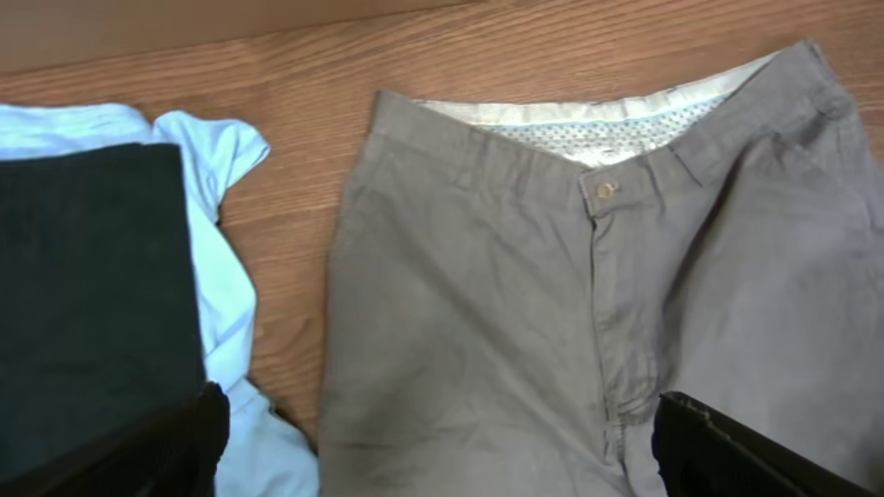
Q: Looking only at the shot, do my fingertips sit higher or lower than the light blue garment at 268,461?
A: higher
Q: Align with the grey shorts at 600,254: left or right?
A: right
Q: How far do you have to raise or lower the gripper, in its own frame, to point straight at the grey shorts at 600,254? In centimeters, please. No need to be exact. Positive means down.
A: 10
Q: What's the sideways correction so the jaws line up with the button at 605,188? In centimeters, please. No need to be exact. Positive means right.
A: 14
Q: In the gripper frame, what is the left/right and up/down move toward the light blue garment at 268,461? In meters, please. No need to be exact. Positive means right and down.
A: [-0.14, 0.24]
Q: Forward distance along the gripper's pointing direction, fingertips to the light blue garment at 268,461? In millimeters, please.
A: 175
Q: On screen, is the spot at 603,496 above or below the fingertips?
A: below
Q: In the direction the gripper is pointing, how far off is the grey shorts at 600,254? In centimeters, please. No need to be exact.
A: 28
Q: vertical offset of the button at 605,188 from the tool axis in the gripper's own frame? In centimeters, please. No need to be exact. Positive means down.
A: 5
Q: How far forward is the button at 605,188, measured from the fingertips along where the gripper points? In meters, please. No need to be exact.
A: 0.31
